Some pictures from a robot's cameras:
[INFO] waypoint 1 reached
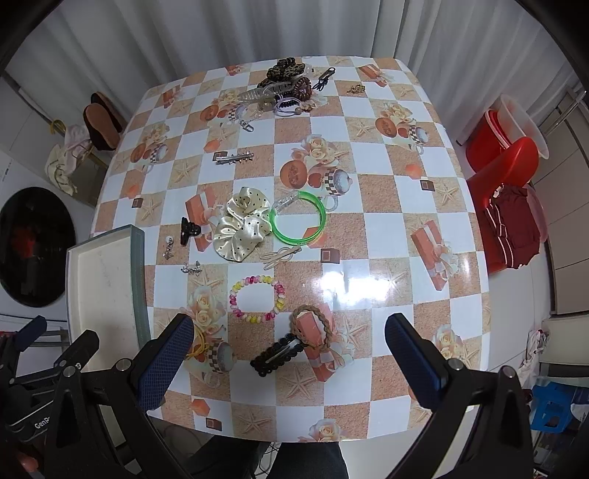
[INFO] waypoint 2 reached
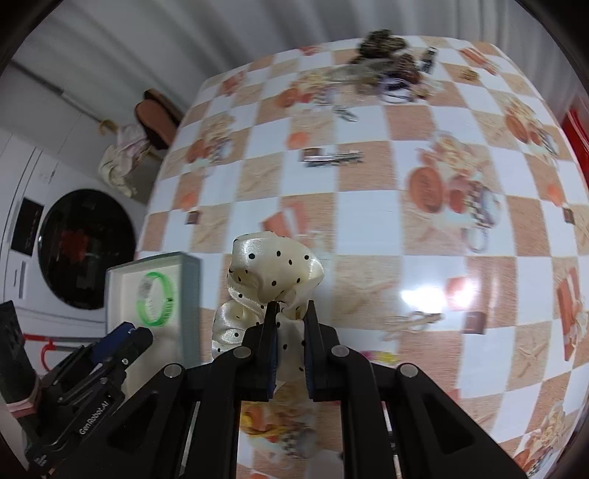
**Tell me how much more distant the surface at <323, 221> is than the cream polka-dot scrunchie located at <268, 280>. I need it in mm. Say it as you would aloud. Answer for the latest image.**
one hundred thirteen millimetres

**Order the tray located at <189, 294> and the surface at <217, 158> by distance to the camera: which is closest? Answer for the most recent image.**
the tray located at <189, 294>

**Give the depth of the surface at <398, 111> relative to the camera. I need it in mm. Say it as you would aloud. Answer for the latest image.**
two hundred nineteen millimetres

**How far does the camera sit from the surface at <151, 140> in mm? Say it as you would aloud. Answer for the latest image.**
six hundred fifty-three millimetres

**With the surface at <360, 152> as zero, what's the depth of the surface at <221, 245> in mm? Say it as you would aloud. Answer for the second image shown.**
thirty-seven millimetres

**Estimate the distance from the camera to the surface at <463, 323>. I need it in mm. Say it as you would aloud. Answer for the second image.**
one hundred forty-six millimetres

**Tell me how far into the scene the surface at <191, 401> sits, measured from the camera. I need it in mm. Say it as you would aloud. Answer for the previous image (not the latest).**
two hundred fifty-nine millimetres

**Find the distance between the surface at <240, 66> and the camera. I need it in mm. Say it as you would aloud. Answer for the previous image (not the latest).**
four hundred thirty millimetres

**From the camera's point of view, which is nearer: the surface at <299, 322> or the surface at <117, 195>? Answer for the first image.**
the surface at <299, 322>

